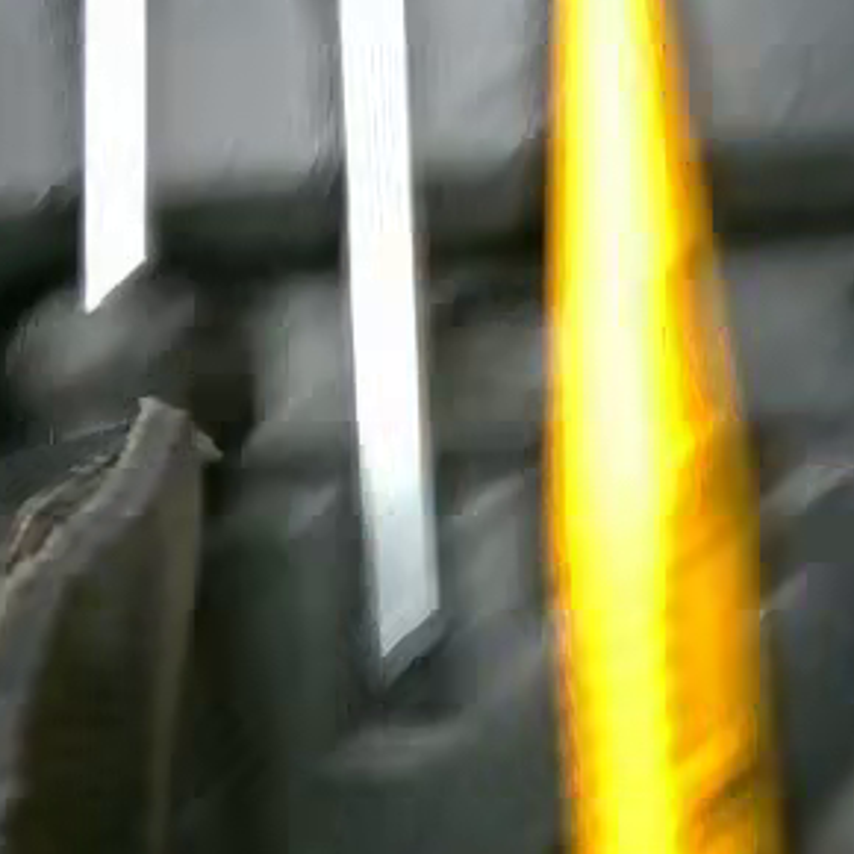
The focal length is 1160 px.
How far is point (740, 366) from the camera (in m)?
0.112
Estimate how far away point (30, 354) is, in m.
0.120
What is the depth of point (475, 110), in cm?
11.6
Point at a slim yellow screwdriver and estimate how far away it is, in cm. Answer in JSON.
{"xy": [652, 555], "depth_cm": 10.2}
